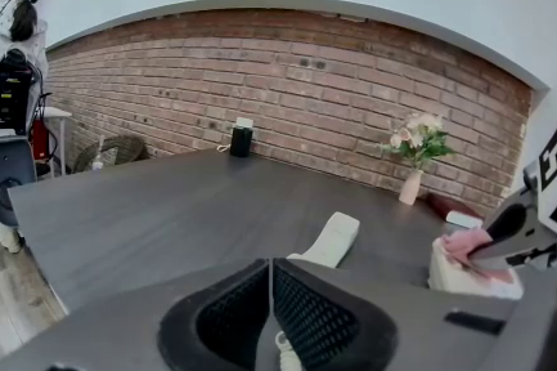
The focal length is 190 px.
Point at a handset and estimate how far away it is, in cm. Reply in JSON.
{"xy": [336, 235], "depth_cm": 28.0}
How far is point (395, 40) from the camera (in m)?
0.646
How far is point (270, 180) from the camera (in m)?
0.578
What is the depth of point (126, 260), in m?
0.179
